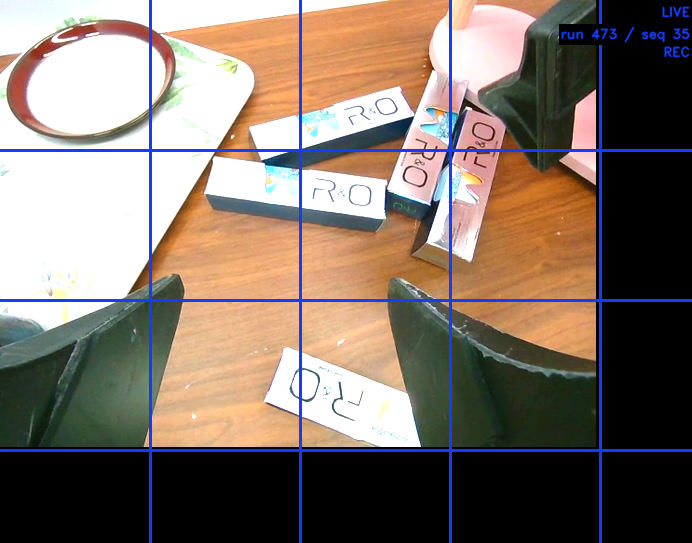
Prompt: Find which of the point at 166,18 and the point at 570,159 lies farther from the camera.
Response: The point at 166,18

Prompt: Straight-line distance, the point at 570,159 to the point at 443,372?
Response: Approx. 44.2 cm

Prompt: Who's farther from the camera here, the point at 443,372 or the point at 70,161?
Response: The point at 70,161

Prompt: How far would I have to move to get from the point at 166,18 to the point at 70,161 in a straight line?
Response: Approx. 26.9 cm

